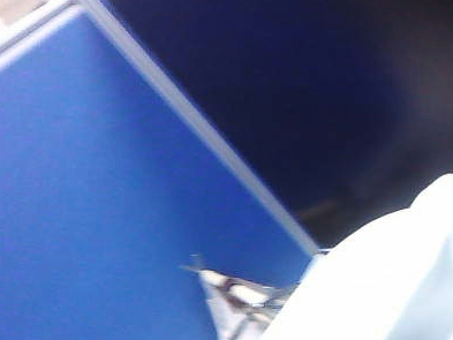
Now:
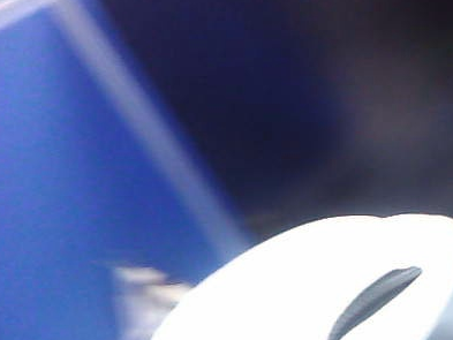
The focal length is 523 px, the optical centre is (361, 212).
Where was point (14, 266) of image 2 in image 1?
[106, 278]
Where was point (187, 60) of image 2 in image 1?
[230, 47]
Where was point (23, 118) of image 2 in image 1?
[98, 133]
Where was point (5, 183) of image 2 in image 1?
[88, 199]
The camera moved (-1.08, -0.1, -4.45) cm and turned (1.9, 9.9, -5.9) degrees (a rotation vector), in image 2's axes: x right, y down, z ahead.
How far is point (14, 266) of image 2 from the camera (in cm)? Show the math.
Same point in image 1: (106, 278)
Lens distortion: small
Without the rotation = (106, 278) rotated by (-1.9, -9.9, 5.9) degrees = (-26, 269)
Disparity in x = -26 − 14 = -40 px
Pixels from centre = -26 − 361 = -387 px
Depth = (focal length × move right − pixels from centre × move ahead) ÷ disparity = (523 × (-1.08) − (-387) × (-4.45)) ÷ (-40) = (-564.84 − 1722.15) ÷ (-40) = -2286.99 ÷ (-40) = 57.2 cm
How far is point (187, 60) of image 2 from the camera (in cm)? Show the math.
Same point in image 1: (230, 47)
Lens distortion: small
Without the rotation = (230, 47) rotated by (-1.9, -9.9, 5.9) degrees = (149, 39)
Disparity in x = 149 − 187 = -38 px
Pixels from centre = 149 − 361 = -212 px
Depth = (focal length × move right − pixels from centre × move ahead) ÷ disparity = (523 × (-1.08) − (-212) × (-4.45)) ÷ (-38) = (-564.84 − 943.4) ÷ (-38) = -1508.24 ÷ (-38) = 39.7 cm
